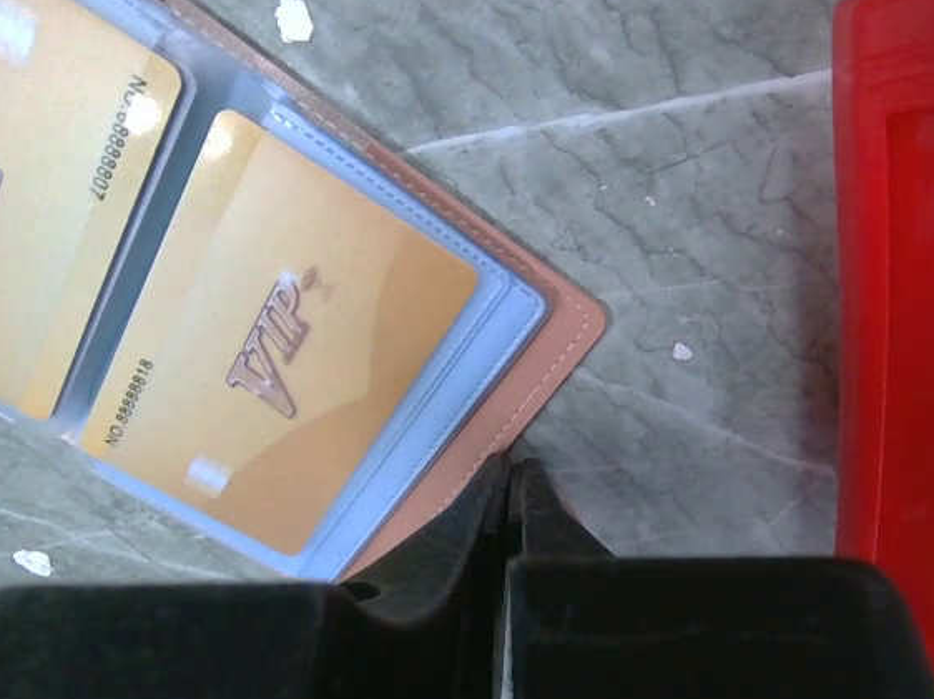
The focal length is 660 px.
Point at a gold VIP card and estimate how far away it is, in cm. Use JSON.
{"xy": [296, 307], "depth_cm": 12.8}
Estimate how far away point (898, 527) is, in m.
0.112
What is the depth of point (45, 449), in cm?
16.1
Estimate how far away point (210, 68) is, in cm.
11.4
